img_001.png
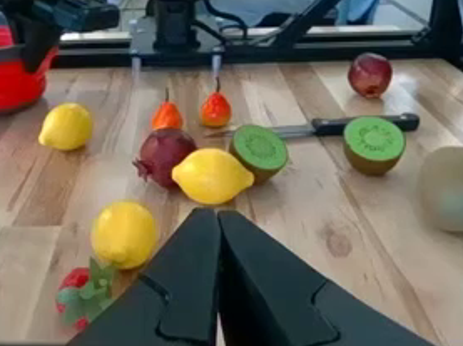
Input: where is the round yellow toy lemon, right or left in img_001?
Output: Left.
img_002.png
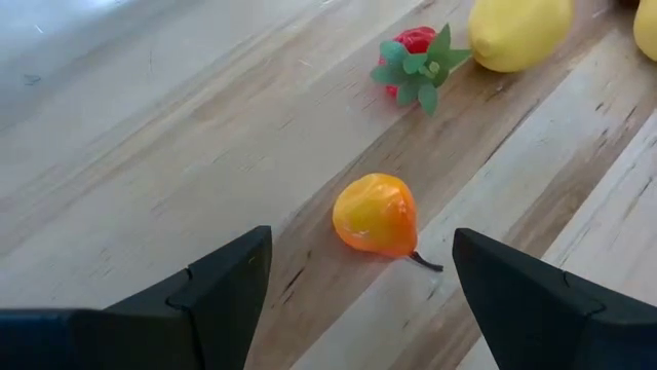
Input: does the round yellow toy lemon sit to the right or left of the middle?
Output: Right.
